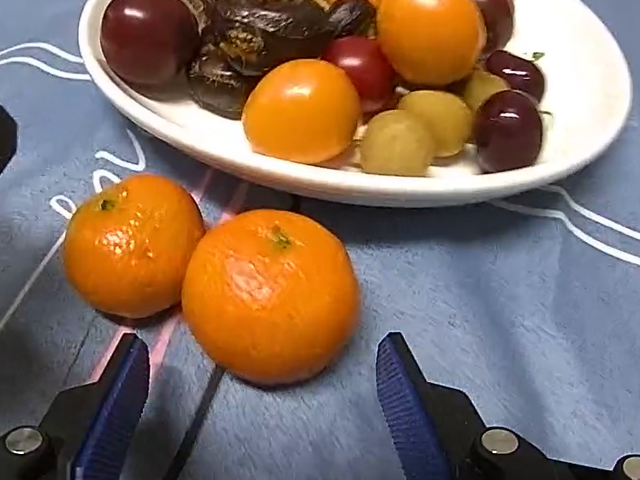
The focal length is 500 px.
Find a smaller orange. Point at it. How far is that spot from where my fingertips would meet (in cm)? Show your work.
Where the fingertips would meet: pixel (267, 355), depth: about 12.9 cm
Smaller orange: pixel (128, 248), depth: about 12.8 cm
Ahead = object depth - fingertip depth = 12.8 - 12.9 = -0.1 cm
Right of the fingertips: about -3.7 cm
Down from the fingertips: about -2.8 cm
Distance = sqrt(ahead^2 + right^2 + down^2) = sqrt((-0.1)^2 + (-3.7)^2 + (-2.8)^2) = 4.6 cm
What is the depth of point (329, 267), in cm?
11.5
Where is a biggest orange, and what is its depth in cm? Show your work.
Pixel: (272, 300)
Edge pixels: (195, 252), (348, 339)
Span in the image = sqrt((348 - 195)^2 + (339 - 252)^2) = 176 px
Physical span: about 4.3 cm
Depth = focal length * physical span / span in the image = 500 * 4.3 / 176 = 12.2 cm
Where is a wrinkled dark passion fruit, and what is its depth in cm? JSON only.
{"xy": [268, 28], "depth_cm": 16.0}
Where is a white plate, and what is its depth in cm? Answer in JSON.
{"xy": [589, 82], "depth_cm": 18.6}
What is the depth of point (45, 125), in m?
0.21
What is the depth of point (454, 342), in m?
0.13
